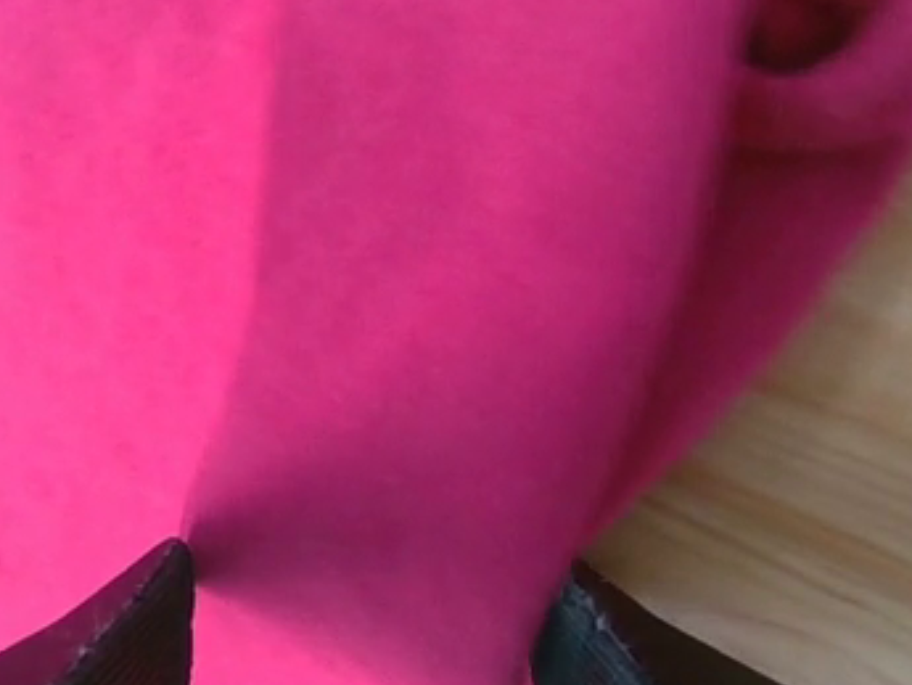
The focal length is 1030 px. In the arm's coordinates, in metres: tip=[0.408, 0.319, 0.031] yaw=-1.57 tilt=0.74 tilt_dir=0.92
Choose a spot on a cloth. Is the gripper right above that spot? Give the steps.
Cloth: pixel (313, 189)
Where the gripper would land: (361, 574)
Error right in the picture ≈ -0.004 m
Error up in the picture ≈ 0.056 m
Picture right, in the arm's axes = (cos(yaw), sin(yaw)) = (cos(-1.57), sin(-1.57)) = (0.001, -1.000)
Picture up, in the arm's axes = (-sin(yaw), cos(yaw)) = (1.000, 0.001)
Move = error right × picture right + error up × picture up = -0.004 × (0.001, -1.000) + 0.056 × (1.000, 0.001) = (0.056, 0.004) m
Goal = tip + move = (0.408, 0.319) + (0.056, 0.004) = (0.464, 0.323) m
Distance to move = √(0.056² + 0.004²) = 0.056 m
Lined up (within 0.02 m)? 0.056 ≥ 0.02, so no
